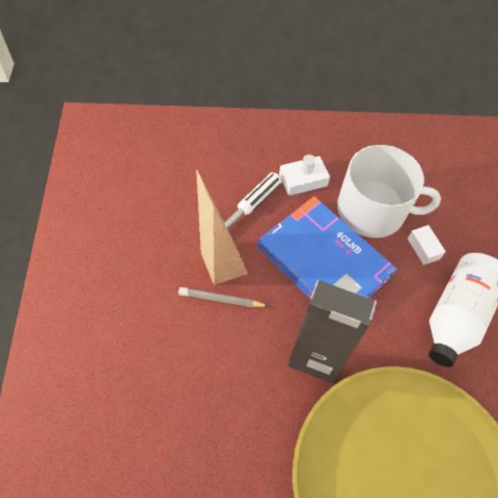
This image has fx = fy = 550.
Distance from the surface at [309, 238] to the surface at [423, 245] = 15.4 centimetres
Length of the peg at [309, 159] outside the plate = 2.4 centimetres
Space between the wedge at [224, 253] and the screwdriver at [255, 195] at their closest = 0.7 centimetres
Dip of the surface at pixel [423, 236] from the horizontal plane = 1 deg
